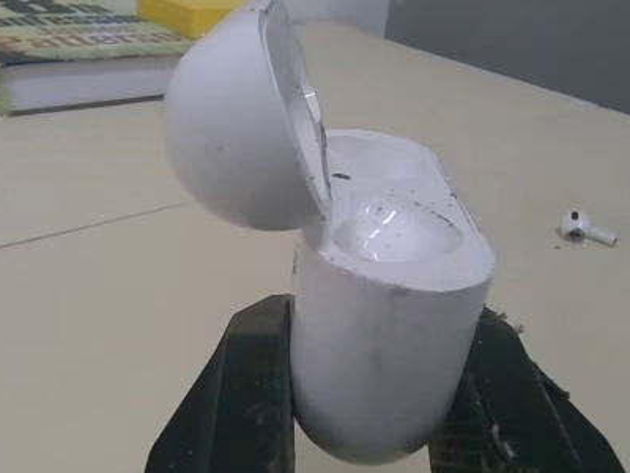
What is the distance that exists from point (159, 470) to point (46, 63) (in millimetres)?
388

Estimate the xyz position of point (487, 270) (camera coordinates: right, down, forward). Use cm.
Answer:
(1.8, 0.4, 6.6)

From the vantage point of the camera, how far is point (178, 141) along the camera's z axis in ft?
0.207

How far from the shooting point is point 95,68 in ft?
1.366

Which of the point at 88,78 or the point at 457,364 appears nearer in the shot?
the point at 457,364

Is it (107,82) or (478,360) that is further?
(107,82)

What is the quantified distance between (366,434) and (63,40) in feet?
1.437

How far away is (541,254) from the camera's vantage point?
31.8 cm

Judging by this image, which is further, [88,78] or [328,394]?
[88,78]

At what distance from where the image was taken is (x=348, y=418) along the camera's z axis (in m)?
0.068

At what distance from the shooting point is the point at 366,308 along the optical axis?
6.2cm

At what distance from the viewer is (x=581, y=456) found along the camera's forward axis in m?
0.062

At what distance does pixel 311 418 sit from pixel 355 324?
0.052ft

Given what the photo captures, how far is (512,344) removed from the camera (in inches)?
2.97

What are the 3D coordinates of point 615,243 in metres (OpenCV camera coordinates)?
(0.164, 0.004, 0.340)

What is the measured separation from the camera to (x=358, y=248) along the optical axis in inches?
2.54
